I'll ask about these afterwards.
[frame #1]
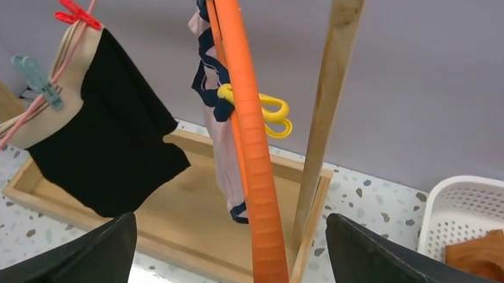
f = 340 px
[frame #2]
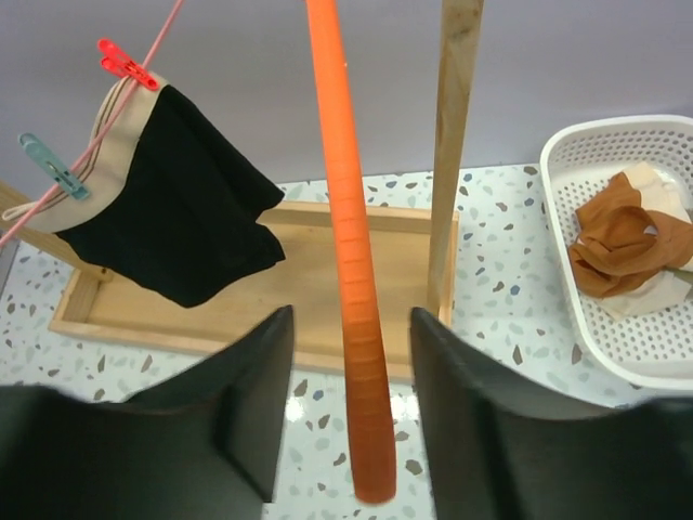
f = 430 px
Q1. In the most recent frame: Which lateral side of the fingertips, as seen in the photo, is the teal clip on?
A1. Left

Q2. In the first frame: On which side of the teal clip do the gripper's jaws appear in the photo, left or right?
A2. Right

